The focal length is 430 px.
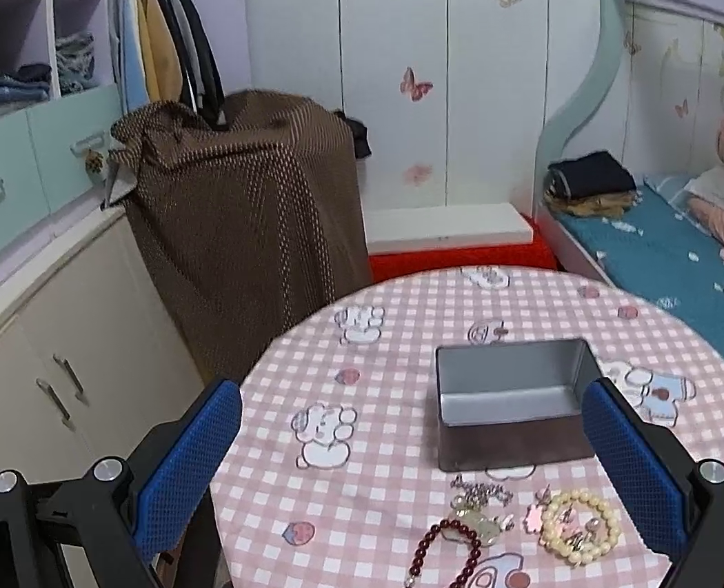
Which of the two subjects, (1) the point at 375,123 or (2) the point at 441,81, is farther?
(1) the point at 375,123

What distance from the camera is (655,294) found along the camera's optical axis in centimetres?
93.8

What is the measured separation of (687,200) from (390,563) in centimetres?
171.6

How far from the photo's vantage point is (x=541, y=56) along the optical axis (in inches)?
51.90

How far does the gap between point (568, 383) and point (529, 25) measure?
1458 millimetres

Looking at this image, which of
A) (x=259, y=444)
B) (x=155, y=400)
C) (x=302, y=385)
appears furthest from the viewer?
(x=155, y=400)

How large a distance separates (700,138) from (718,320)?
46.35 inches

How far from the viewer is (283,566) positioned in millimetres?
273

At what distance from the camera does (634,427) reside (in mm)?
78

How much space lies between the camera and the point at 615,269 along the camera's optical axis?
3.491 feet

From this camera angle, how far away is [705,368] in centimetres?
36.4

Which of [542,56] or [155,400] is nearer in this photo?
[155,400]

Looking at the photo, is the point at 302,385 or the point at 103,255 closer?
the point at 302,385

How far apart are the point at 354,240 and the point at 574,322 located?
0.839 meters

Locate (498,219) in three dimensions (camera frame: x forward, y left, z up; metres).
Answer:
(1.509, -0.507, 0.277)

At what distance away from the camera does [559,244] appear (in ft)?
4.641

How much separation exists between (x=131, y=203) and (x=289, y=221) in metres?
0.416

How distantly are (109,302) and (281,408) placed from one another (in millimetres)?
639

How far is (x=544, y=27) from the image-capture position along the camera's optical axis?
4.113ft

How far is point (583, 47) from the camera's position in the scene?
50.15 inches

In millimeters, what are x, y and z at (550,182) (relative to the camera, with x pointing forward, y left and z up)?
(1447, -708, 418)

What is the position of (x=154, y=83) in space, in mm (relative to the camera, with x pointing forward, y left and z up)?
(969, 594, 560)

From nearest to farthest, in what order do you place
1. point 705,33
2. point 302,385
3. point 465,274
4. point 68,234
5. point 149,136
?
point 302,385
point 465,274
point 68,234
point 149,136
point 705,33
